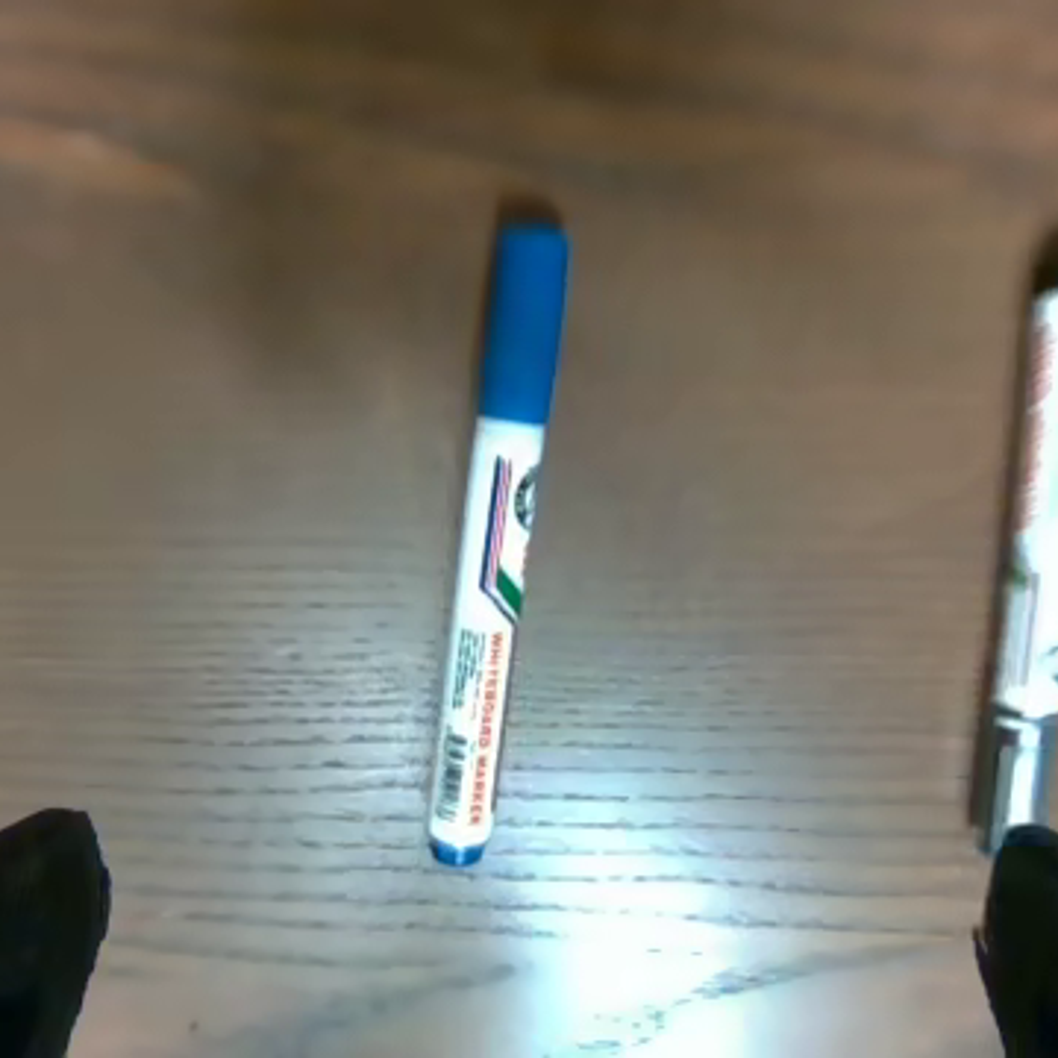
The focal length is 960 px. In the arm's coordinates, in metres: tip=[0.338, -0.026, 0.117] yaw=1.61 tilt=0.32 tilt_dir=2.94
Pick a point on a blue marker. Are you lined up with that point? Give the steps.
Blue marker: at (489, 559)
Going straight down, the gripper lands at: (494, 612)
Error right in the image ≈ -0.002 m
Error up in the image ≈ 0.011 m
Image right, in the arm's axes = (cos(yaw), sin(yaw)) = (cos(1.61), sin(1.61)) = (-0.039, 0.999)
Image up, in the arm's axes = (-sin(yaw), cos(yaw)) = (-0.999, -0.039)
Move = error right × image right + error up × image up = -0.002 × (-0.039, 0.999) + 0.011 × (-0.999, -0.039) = (-0.011, -0.002) m
New position = tip + move = (0.338, -0.026) + (-0.011, -0.002) = (0.327, -0.028) m
Length of the move = √((-0.011)² + (-0.002)²) = 0.011 m
Lined up (within 0.02 m)? 0.011 < 0.02, so yes
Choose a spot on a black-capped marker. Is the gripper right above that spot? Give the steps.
Black-capped marker: at (1053, 559)
Going straight down, the gripper lands at: (494, 612)
Error right in the image ≈ 0.125 m
Error up in the image ≈ 0.011 m
Image right, in the arm's axes = (cos(yaw), sin(yaw)) = (cos(1.61), sin(1.61)) = (-0.039, 0.999)
Image up, in the arm's axes = (-sin(yaw), cos(yaw)) = (-0.999, -0.039)
Move = error right × image right + error up × image up = 0.125 × (-0.039, 0.999) + 0.011 × (-0.999, -0.039) = (-0.016, 0.124) m
New position = tip + move = (0.338, -0.026) + (-0.016, 0.124) = (0.322, 0.098) m
Length of the move = √((-0.016)² + 0.124²) = 0.125 m
Lined up (within 0.02 m)? 0.125 ≥ 0.02, so no
